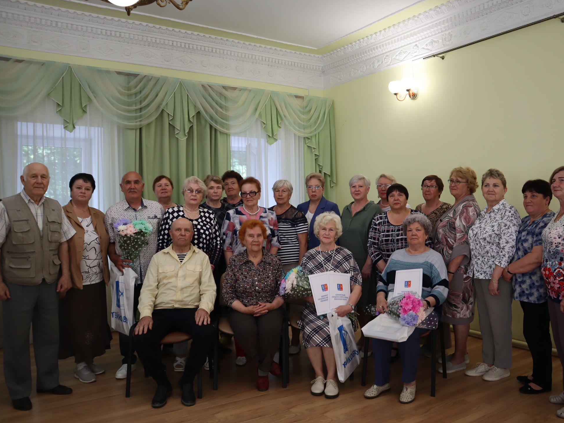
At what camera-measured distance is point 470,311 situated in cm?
366

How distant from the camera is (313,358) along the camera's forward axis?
3458 millimetres

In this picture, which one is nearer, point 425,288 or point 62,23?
point 425,288

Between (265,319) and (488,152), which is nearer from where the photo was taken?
(265,319)

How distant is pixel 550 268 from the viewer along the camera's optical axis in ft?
9.53

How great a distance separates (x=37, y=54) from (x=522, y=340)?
5.67 m

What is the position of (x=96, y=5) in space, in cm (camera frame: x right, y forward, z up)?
(-190, 495, 213)

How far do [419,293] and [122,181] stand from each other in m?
2.87

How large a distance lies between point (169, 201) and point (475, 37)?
11.5ft

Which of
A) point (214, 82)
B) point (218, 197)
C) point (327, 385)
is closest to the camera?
point (327, 385)

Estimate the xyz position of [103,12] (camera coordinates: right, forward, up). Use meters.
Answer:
(-1.89, 5.11, 2.12)

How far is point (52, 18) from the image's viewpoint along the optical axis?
5021 mm

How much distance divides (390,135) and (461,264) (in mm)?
2528

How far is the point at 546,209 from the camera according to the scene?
3.27 m

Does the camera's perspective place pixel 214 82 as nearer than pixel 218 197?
No

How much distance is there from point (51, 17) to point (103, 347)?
3445 mm

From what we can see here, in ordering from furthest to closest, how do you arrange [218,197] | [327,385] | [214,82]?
[214,82] > [218,197] > [327,385]

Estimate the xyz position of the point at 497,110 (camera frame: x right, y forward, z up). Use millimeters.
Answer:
(2145, 4537, 1005)

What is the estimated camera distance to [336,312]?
343 centimetres

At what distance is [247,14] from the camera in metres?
5.18

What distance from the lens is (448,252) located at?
3726mm

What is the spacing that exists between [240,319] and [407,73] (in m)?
3.68

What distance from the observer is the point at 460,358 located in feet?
12.3
